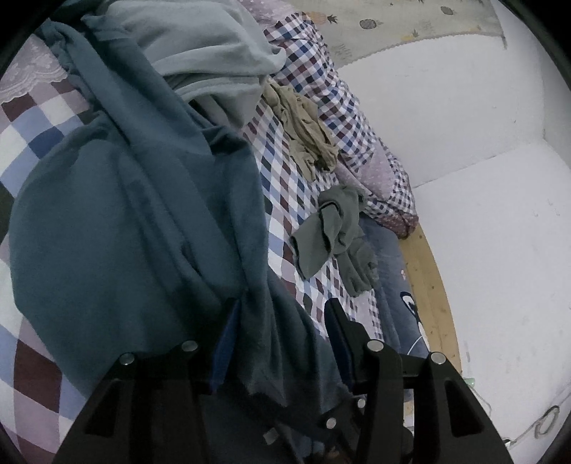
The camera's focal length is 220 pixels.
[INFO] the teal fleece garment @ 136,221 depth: 102 mm
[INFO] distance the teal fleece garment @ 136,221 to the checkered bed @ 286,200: 271 mm
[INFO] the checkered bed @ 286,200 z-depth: 350 mm
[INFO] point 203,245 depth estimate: 127 mm
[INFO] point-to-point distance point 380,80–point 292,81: 739 mm
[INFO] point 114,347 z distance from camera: 70 mm
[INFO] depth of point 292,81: 548 mm
